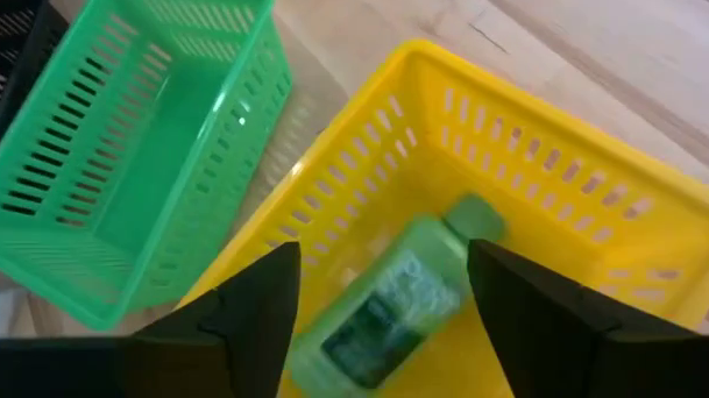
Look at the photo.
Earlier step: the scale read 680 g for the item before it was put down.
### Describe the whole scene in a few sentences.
A dark two-finger gripper is over a yellow slotted plastic basket with a green bottle lying in it. An empty green basket sits to the left, with part of a black one at the top left edge. They're all on a light, wood-looking surface.

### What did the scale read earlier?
It read 680 g.

### The green mini bottle near (397, 292): how far above or below the gripper axis, as the wrist camera sees it?
Down: 21 mm

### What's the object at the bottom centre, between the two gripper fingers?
It's a green bottle with a cap.

### Need the left-right offset of the green mini bottle near (397, 292) wrt the fingertips.
Right: 4 mm

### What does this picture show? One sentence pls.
A gripper's view of a green bottle lying in a yellow plastic basket, with a green basket next to it.

### What's the forward offset of the green mini bottle near (397, 292) from the fingertips along the tool axis?
~10 mm

